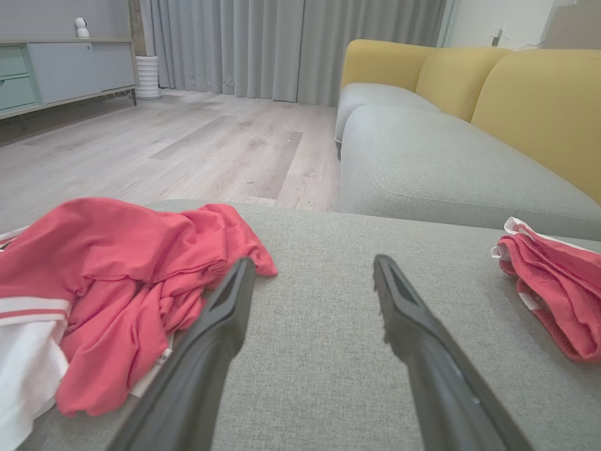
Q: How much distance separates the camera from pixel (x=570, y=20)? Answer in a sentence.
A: The depth is 130.8 cm.
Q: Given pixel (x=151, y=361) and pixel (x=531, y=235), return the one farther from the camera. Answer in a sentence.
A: Pixel (x=531, y=235), it's more distant.
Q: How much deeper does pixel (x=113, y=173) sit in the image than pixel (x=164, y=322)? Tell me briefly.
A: Around 120.2 cm, I think.
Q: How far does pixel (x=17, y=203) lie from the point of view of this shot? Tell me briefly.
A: 111.6 cm, roughly.
